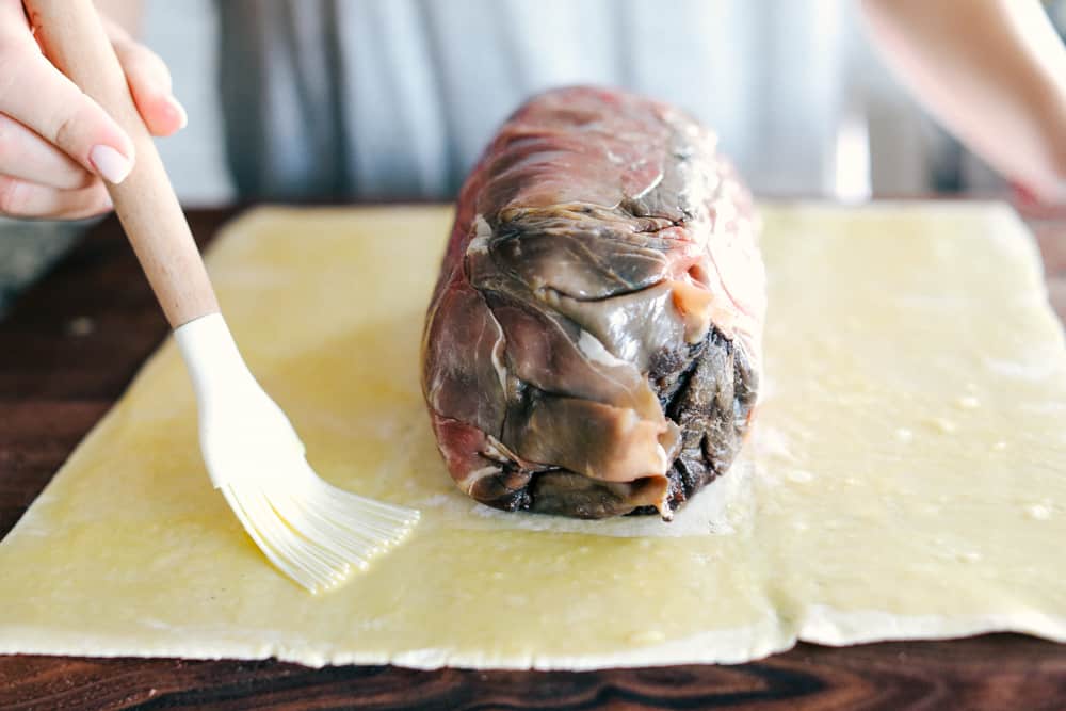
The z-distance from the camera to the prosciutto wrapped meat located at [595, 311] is 44 centimetres.
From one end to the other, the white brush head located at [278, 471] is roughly 9 centimetres.
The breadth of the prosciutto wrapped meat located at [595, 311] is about 9 centimetres.
